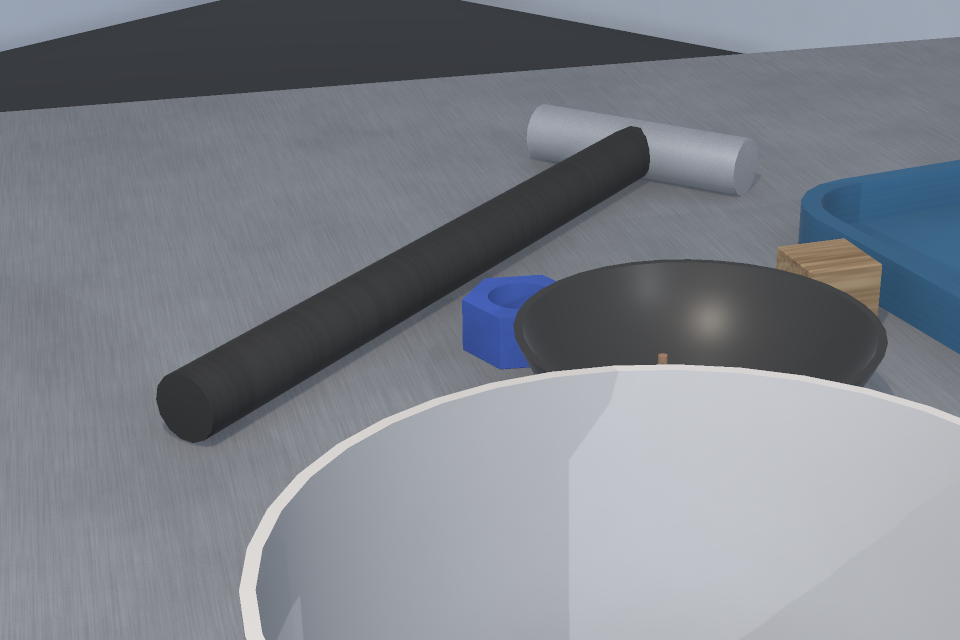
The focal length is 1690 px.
Query: Could you check which is nearer to the camera, the hammer at pixel (x=449, y=258) or the spot at (x=382, y=192)?
Result: The hammer at pixel (x=449, y=258)
Query: distance from camera to the spot at (x=468, y=474)?
Result: Roughly 38.6 centimeters
Query: Relative to the camera, is the spot at (x=593, y=512) nearer than the spot at (x=443, y=344)? Yes or no?
Result: Yes
Query: Which is farther away in this picture, the spot at (x=26, y=377) or the spot at (x=272, y=31)?
Result: The spot at (x=272, y=31)
Query: distance from camera to the spot at (x=682, y=116)?
Result: Roughly 90.0 centimeters
Query: how far is the spot at (x=682, y=116) from the hammer at pixel (x=449, y=258) in real life
Result: Roughly 28.1 centimeters
